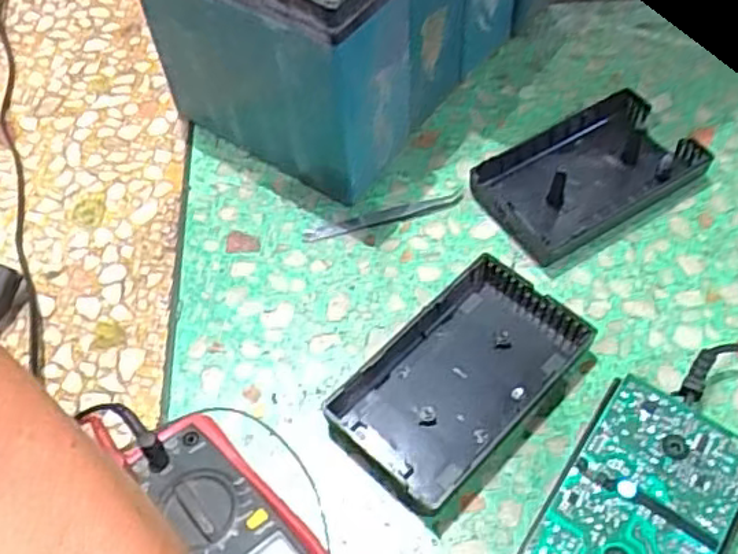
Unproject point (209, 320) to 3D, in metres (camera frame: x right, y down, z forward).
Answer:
(-0.105, 0.028, 0.511)

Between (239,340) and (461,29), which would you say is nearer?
(239,340)

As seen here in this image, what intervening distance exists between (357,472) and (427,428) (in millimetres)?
48

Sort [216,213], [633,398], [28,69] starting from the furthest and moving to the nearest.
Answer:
[28,69], [216,213], [633,398]

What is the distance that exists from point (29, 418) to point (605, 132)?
1.655ft

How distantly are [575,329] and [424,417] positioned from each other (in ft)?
0.366

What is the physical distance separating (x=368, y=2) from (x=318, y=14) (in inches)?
1.38

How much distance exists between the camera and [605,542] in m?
0.382

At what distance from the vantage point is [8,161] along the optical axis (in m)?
0.597

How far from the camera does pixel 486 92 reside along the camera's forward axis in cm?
63.4

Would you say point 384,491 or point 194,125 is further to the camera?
point 194,125

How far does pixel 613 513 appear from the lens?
0.391 metres

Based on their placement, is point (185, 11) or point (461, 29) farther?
point (461, 29)

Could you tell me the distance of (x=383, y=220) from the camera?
1.824 feet

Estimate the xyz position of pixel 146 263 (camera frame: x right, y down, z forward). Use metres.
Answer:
(-0.154, -0.009, 0.540)

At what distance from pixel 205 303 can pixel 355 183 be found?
0.140m

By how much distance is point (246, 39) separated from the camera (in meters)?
0.499

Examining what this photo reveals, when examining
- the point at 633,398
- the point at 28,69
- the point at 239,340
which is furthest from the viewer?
the point at 28,69

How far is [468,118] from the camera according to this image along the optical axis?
0.619 meters

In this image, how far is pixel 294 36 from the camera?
0.467 m

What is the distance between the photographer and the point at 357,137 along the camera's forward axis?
1.748ft

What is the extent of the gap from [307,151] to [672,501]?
1.080 feet

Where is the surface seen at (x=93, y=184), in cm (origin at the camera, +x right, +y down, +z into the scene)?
(-20.6, -6.9, 58.5)
